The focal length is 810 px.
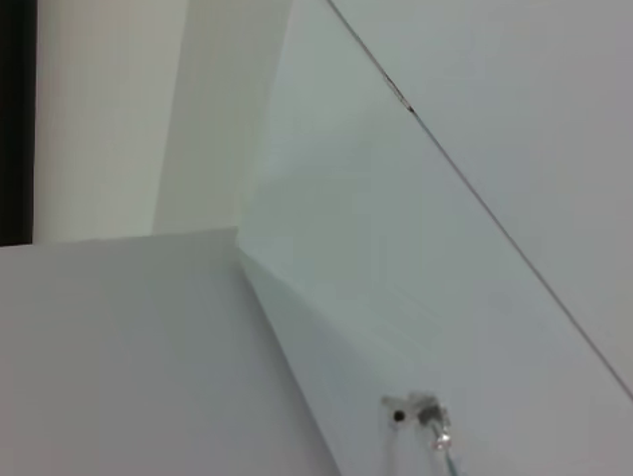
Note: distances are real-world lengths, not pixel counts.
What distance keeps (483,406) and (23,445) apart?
0.45 metres

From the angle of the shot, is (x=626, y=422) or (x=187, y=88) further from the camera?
(x=187, y=88)

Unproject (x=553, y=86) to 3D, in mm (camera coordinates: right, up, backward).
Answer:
(143, 91, -506)

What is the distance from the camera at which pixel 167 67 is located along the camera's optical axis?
1.34 metres

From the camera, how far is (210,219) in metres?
1.26

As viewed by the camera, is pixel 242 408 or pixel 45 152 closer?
pixel 242 408

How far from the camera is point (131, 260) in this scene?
1017 mm

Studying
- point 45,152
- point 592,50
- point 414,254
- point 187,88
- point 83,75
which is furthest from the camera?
point 45,152

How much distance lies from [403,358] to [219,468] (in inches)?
9.38

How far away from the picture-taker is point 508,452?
59.2cm

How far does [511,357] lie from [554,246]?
0.309ft

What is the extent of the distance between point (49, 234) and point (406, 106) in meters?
2.04

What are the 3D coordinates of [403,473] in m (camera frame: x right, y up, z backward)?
(0.078, -0.211, -0.727)

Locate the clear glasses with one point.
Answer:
[450,475]

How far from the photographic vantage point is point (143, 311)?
954mm

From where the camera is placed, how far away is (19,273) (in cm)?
95.7

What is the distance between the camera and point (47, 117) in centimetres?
228.8

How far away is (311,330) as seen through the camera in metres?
0.87
